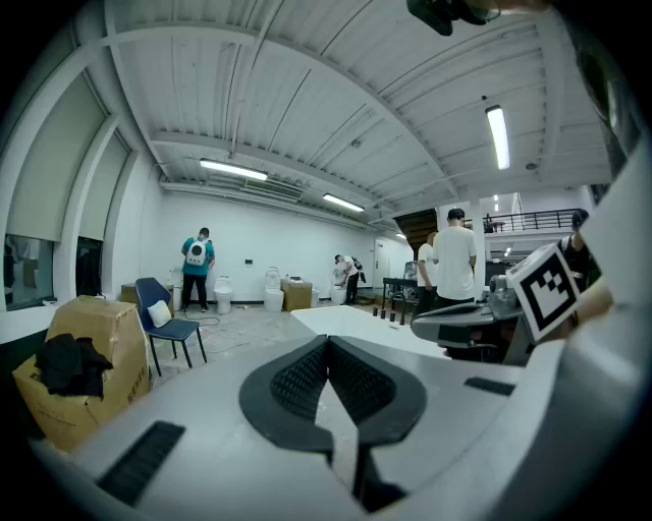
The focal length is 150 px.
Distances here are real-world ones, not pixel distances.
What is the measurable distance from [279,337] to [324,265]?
9.856 feet

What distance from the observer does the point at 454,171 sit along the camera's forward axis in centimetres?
220.3

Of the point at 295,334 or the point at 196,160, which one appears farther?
the point at 196,160

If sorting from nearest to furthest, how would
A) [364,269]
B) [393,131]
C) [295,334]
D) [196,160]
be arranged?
[295,334] < [393,131] < [196,160] < [364,269]

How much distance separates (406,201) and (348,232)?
2204 millimetres

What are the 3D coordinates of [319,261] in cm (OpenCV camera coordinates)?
(-17.9, 4.8, 473.1)

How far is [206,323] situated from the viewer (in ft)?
6.776

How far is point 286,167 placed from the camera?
2443mm

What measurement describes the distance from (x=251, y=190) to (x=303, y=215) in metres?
1.676

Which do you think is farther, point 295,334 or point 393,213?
point 393,213

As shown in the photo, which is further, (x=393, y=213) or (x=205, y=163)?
(x=393, y=213)

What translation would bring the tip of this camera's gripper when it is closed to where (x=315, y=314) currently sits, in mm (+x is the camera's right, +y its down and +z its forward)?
(-116, 558, 1520)

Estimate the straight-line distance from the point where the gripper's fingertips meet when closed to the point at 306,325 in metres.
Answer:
1.154

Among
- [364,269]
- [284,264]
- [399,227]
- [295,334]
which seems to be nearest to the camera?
[295,334]

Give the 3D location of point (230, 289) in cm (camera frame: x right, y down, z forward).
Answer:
(-202.7, 64.8, 297.4)

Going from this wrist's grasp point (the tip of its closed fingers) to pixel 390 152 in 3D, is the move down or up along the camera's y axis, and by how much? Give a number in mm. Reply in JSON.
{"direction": "up", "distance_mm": 1850}

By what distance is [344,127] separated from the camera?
1.766m

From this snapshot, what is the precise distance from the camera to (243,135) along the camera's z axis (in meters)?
1.866

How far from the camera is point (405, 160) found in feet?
7.450

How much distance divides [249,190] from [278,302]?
8.697 feet

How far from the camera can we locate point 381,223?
17.220 ft

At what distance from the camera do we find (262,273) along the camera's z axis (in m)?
3.827

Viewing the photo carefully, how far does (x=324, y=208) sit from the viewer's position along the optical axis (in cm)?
478.4

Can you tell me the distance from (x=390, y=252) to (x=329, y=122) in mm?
6040

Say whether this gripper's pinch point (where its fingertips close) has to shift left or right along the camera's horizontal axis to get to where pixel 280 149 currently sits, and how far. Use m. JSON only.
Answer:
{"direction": "left", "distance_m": 0.768}

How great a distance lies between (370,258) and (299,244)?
9.943 feet

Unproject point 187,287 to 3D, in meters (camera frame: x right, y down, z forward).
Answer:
(-2.624, 0.538, 2.346)
